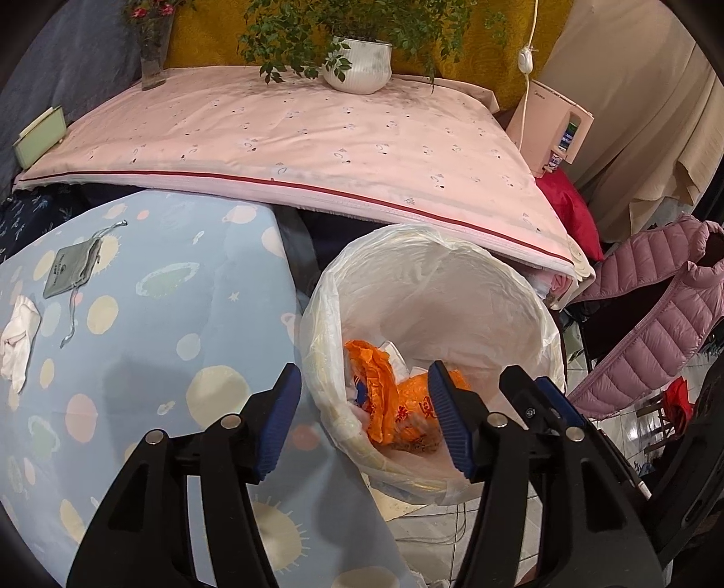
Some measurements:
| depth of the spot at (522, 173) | 427 mm. |
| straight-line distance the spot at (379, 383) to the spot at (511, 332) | 173 mm. |
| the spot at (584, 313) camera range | 665 mm. |
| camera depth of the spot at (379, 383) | 338 mm. |
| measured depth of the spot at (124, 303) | 197 mm. |
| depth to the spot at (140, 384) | 163 mm. |
